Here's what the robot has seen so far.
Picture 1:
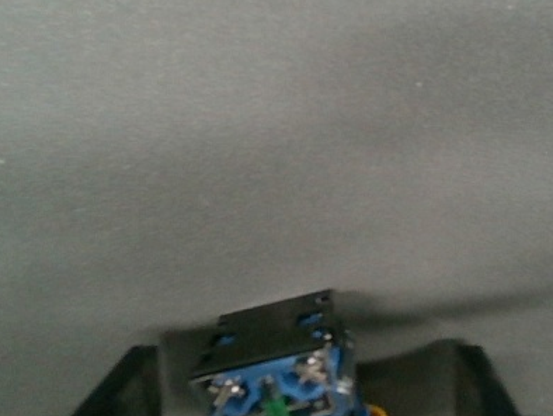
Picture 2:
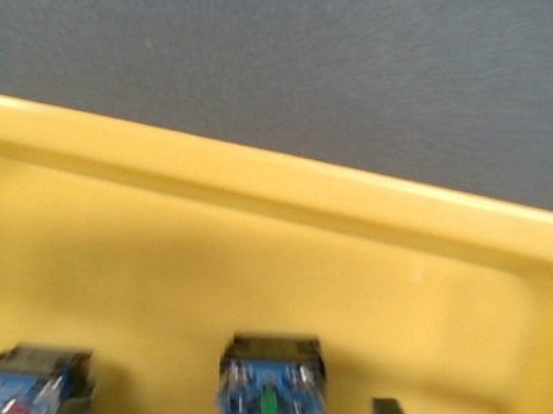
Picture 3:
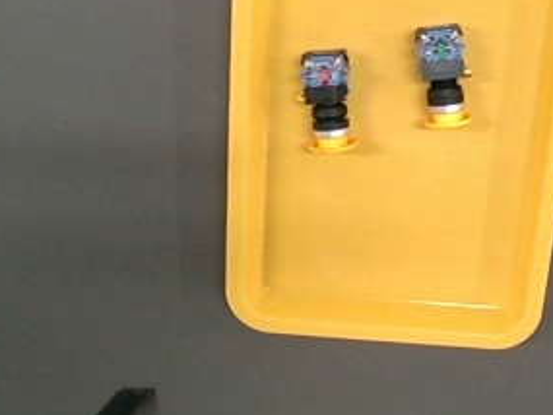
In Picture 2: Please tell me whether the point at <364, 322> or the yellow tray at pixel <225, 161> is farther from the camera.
The point at <364, 322>

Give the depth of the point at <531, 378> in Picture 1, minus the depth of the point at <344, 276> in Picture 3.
-0.510 m

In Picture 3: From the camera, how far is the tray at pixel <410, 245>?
0.641 m

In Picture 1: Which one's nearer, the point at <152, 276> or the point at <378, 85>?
The point at <378, 85>

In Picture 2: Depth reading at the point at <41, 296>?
0.204 m

